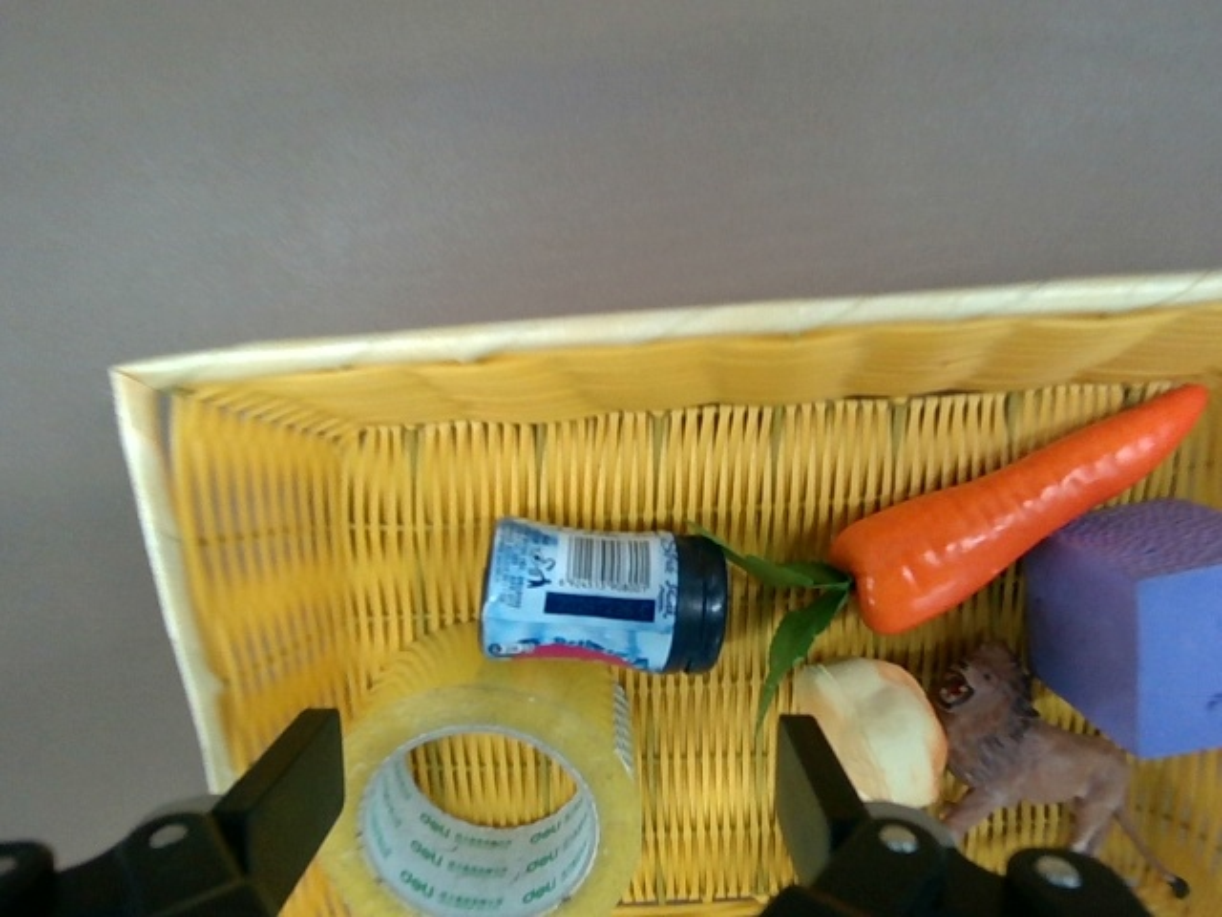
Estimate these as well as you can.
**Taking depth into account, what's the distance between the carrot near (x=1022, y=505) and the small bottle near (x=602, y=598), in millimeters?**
145 millimeters

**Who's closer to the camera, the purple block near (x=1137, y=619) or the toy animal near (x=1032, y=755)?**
The purple block

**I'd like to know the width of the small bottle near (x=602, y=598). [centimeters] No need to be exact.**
4 centimeters

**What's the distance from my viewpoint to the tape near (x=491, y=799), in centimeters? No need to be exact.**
31 centimeters

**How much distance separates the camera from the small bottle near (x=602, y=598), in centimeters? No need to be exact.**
24 centimeters

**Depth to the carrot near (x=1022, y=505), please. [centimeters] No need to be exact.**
25 centimeters

